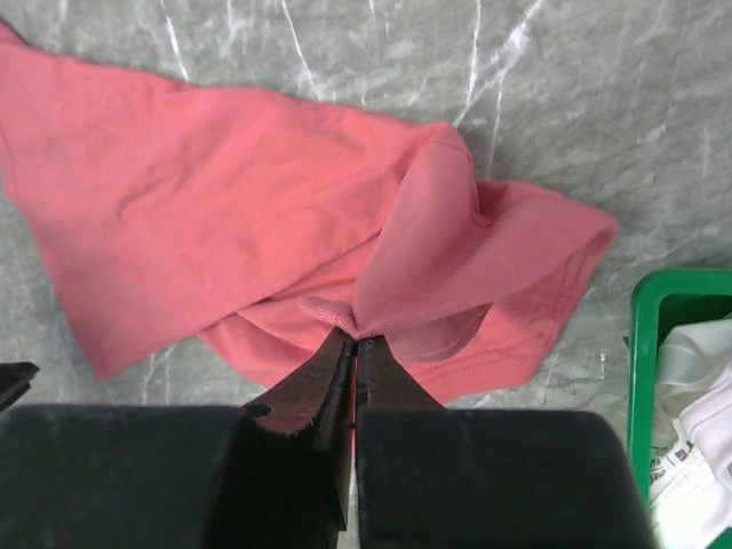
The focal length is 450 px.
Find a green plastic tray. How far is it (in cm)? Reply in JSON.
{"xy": [661, 288], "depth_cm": 22.5}
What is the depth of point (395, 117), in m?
0.319
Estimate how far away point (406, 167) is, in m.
0.303
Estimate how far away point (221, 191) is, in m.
0.384
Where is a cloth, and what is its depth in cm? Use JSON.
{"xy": [249, 220], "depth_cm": 37.8}
